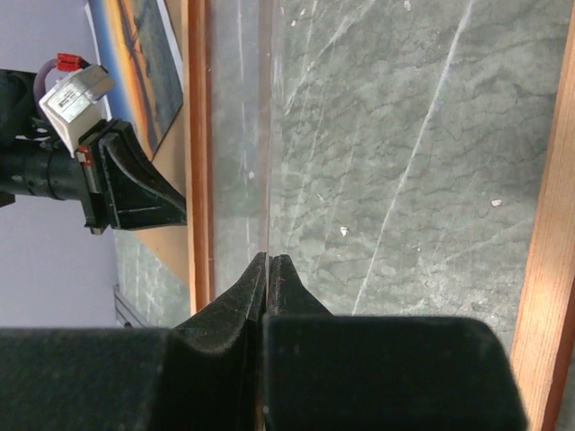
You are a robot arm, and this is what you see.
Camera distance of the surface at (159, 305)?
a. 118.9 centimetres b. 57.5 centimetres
b. 57.5 centimetres
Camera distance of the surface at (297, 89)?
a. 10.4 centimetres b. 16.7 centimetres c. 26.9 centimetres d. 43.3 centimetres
c. 26.9 centimetres
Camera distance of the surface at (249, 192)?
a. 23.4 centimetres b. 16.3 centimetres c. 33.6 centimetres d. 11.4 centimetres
c. 33.6 centimetres
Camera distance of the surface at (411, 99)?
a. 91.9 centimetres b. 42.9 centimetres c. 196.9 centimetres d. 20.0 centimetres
d. 20.0 centimetres
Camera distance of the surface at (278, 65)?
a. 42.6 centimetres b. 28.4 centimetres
b. 28.4 centimetres
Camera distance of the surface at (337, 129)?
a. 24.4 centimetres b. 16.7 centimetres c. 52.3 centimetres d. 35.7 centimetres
a. 24.4 centimetres
